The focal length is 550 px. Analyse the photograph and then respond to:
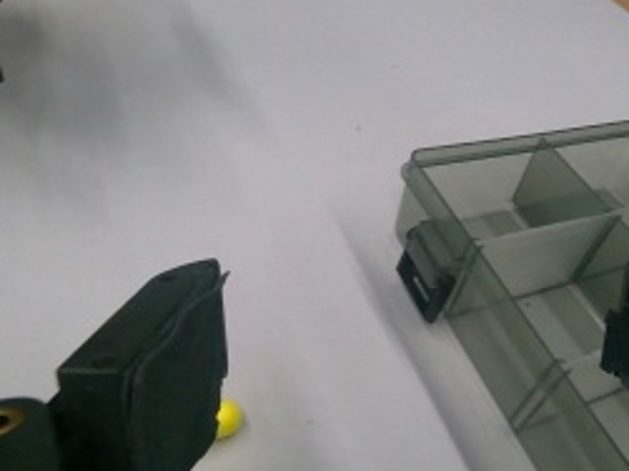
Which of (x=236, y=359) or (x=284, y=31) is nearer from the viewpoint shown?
(x=236, y=359)

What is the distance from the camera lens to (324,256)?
223 millimetres

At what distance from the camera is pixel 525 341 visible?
0.155 m

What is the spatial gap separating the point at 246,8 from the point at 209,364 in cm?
32.6

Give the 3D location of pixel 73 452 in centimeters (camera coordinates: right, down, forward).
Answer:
(-2.7, 2.5, 6.4)

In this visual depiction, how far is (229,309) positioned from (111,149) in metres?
0.105

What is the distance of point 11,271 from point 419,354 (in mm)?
150

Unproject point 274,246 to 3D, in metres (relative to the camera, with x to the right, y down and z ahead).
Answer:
(-0.015, 0.005, 0.224)

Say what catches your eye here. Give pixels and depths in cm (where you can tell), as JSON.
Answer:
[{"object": "plug", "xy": [229, 419]}, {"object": "box", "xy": [595, 229], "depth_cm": 19.3}]

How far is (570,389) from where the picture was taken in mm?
140

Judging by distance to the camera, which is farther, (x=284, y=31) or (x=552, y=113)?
(x=284, y=31)

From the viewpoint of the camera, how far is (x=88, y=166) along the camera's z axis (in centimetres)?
24.9

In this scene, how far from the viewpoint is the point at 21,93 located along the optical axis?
0.281m

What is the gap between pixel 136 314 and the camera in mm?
77

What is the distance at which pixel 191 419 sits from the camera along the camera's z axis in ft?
0.264

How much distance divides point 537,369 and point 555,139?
0.114 meters

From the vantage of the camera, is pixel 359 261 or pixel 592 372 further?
pixel 359 261

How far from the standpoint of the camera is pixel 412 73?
1.085ft
